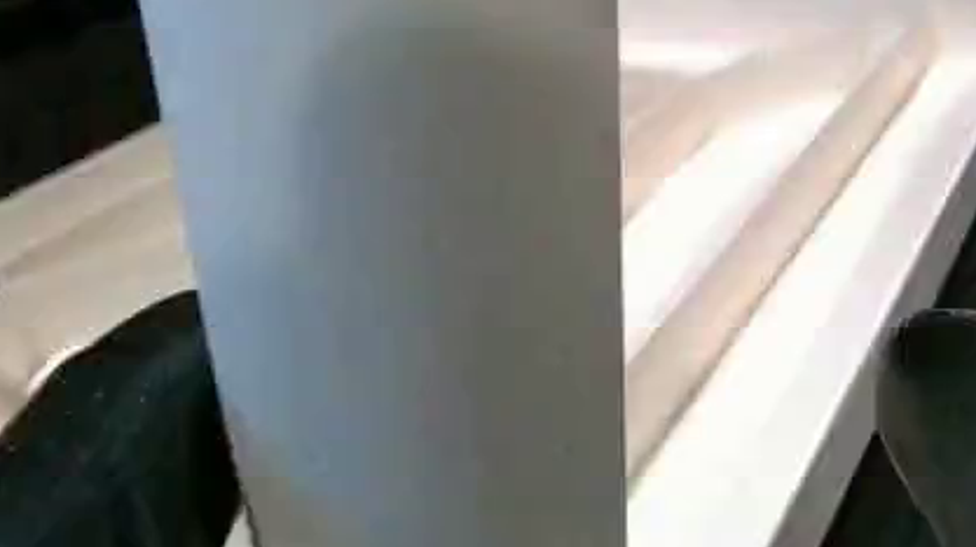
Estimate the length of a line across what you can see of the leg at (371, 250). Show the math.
Real span ≈ 3.6 cm
Opposite edges: (192, 255), (617, 245)
Span in pixels = √((617 − 192)² + (255 − 245)²) = 425 px
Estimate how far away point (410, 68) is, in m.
0.065
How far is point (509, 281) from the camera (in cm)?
7.3
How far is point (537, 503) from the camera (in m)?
0.082
